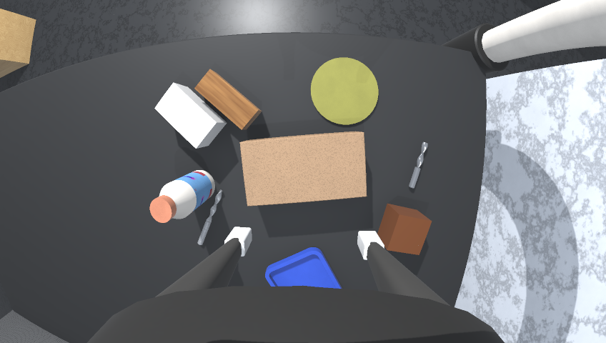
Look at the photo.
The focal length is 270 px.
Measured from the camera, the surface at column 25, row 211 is 41.6 cm away.
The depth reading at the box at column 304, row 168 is 34.7 cm.
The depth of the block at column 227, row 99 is 35.3 cm.
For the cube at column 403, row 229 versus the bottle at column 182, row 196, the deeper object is the cube.
